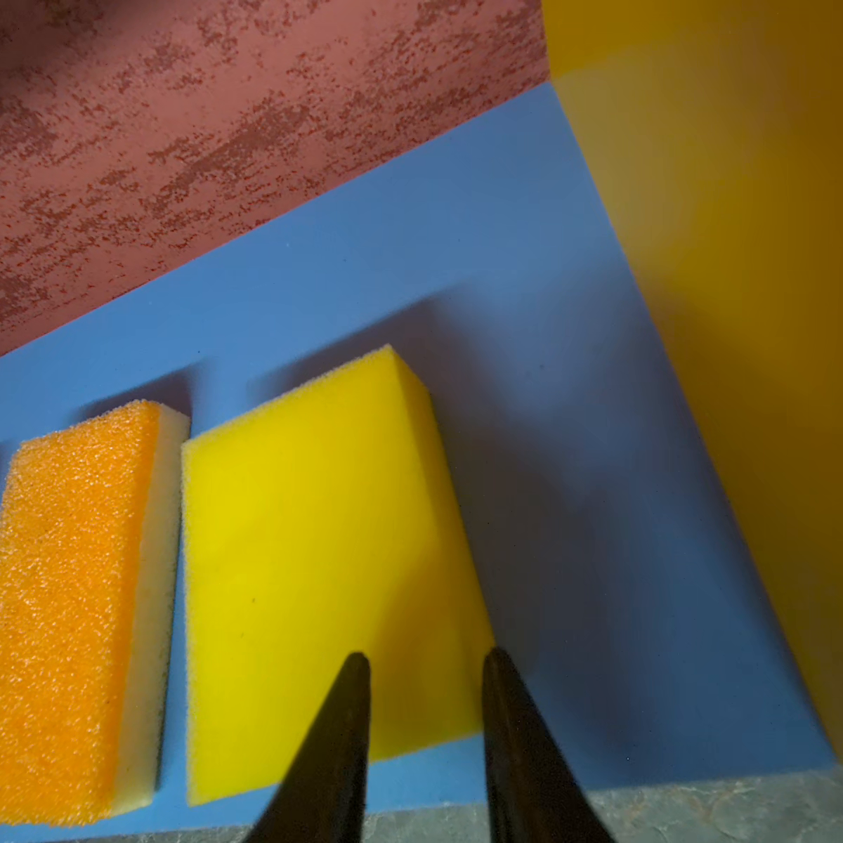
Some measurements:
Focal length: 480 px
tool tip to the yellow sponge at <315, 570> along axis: 21 millimeters
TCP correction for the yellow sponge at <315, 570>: left: 23 millimeters; up: 7 millimeters
